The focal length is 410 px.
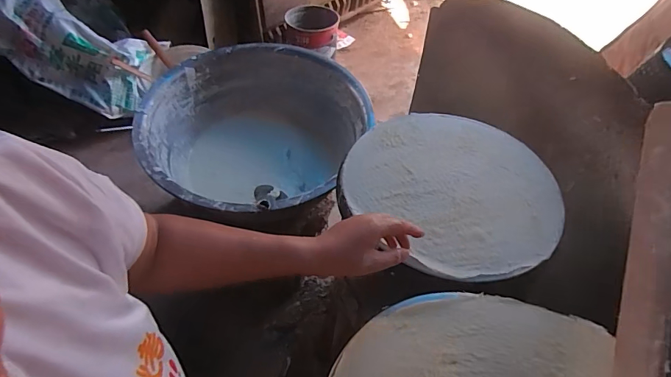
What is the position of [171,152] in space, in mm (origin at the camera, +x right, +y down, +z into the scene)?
(-431, -94, 1081)

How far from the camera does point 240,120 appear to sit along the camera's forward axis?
1218 mm

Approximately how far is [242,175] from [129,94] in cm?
123.3

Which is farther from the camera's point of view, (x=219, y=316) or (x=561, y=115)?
(x=219, y=316)

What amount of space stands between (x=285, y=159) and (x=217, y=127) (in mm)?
228

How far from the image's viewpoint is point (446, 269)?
61.4cm

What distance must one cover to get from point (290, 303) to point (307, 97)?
2.378 ft

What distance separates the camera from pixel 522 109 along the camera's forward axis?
1.019 m

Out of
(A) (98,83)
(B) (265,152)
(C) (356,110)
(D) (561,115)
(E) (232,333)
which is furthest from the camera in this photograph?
(A) (98,83)

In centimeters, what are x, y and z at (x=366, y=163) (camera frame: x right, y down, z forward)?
(5.6, -4.5, 75.0)

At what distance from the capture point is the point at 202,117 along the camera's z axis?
118.9 cm

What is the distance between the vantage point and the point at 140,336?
320 millimetres

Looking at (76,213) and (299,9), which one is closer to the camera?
(76,213)

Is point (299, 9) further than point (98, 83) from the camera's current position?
Yes

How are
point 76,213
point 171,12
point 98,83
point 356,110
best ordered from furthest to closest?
1. point 171,12
2. point 98,83
3. point 356,110
4. point 76,213

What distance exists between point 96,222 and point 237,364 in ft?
4.036

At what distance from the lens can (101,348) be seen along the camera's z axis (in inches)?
10.65

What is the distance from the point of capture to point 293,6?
2450mm

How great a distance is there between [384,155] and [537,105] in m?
0.468

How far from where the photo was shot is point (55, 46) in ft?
6.201

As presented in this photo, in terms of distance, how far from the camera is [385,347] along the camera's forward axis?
20.98 inches

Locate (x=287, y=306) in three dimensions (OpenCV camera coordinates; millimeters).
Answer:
(-171, 420, 1460)

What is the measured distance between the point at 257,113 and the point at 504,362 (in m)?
0.957
